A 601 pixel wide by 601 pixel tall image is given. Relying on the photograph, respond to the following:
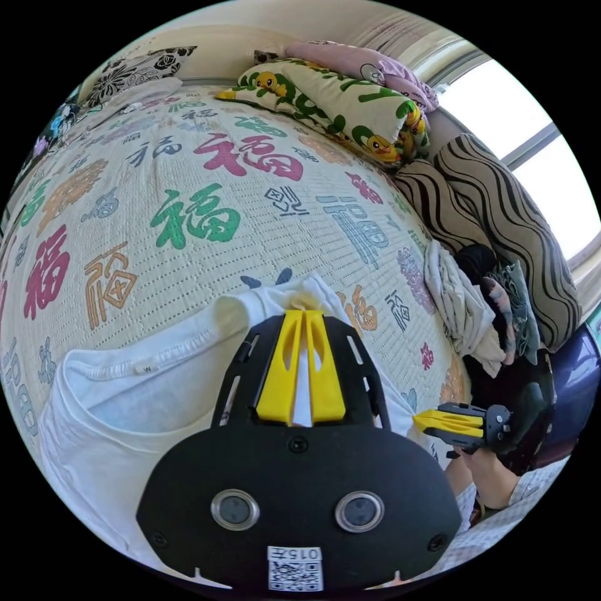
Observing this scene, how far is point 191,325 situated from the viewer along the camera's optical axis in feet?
0.464

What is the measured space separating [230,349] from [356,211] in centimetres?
36.0

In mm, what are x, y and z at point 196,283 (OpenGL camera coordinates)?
(-107, 24, -156)

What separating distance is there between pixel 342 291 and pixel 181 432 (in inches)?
9.66

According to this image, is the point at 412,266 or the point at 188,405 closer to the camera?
the point at 188,405

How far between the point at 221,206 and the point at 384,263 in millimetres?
292

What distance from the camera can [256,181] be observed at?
238 millimetres

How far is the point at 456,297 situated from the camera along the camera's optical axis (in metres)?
0.326

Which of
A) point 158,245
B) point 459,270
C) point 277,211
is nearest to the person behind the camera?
point 158,245

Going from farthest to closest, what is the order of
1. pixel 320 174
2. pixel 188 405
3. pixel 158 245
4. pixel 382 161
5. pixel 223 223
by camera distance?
pixel 382 161, pixel 320 174, pixel 223 223, pixel 158 245, pixel 188 405

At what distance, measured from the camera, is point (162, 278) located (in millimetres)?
142

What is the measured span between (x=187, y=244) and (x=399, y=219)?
1.873 feet

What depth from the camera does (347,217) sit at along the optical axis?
31.0 cm

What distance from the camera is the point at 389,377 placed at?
22.7cm

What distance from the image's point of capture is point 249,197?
22.1 centimetres

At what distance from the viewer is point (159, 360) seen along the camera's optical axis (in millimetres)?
120

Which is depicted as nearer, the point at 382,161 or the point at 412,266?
the point at 412,266

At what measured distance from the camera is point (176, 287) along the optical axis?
146 mm

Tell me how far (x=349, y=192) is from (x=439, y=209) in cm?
53.4

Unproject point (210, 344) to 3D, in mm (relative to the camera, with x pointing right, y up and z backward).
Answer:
(-85, -33, -146)

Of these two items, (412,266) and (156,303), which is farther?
(412,266)

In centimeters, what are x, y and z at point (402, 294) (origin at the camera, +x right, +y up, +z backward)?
(19.1, 2.6, -30.9)

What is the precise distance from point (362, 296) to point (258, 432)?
0.765 ft
